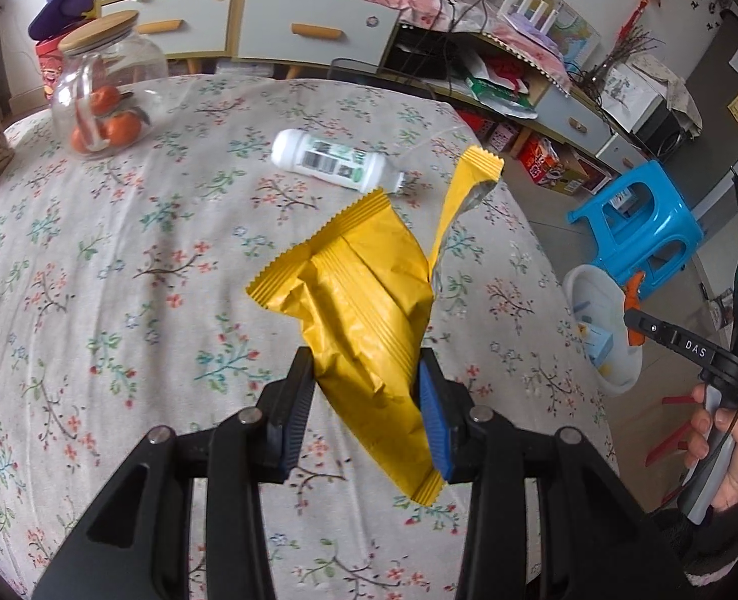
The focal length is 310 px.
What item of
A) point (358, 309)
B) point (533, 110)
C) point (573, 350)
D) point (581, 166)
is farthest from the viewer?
point (581, 166)

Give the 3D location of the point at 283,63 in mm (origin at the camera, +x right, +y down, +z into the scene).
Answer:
(-210, -581, 580)

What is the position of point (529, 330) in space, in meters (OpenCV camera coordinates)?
(0.143, 0.029, 0.251)

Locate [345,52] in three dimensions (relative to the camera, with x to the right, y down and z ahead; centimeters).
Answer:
(-5.4, -59.7, 57.4)

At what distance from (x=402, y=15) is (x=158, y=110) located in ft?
2.03

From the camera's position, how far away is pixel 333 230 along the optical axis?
4.75 inches

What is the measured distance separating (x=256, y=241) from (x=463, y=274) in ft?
0.55

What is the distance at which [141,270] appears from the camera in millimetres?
168

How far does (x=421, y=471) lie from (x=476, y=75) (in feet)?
3.37

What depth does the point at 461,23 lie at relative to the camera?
0.52 meters

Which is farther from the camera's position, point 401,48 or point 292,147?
point 401,48

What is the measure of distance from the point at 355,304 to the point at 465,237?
20.0 centimetres

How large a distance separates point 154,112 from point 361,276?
31.3cm

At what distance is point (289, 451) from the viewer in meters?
0.07

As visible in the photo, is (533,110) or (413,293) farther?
(533,110)

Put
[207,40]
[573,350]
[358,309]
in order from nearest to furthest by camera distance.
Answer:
[358,309], [573,350], [207,40]

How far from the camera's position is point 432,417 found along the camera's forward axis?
0.09 m

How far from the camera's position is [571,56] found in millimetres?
751

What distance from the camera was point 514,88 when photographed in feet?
2.41

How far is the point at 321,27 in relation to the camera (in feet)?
1.63

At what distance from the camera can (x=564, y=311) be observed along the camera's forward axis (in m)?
0.28

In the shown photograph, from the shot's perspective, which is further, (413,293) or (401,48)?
(401,48)

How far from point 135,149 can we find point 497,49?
41.76 inches
